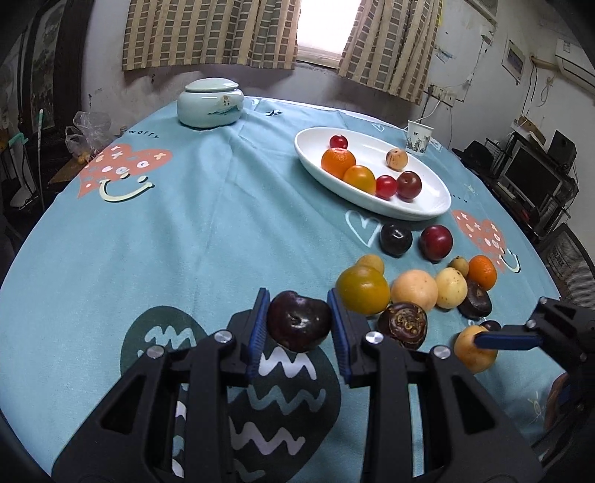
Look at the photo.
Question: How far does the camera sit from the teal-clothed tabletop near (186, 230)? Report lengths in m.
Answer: 0.186 m

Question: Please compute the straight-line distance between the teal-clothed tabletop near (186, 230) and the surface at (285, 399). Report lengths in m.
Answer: 0.156 m

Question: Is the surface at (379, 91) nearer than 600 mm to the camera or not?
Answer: no

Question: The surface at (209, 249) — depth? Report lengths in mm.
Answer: 178 mm

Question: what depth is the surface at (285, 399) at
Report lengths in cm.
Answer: 10.9 cm

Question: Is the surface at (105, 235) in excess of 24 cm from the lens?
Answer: no

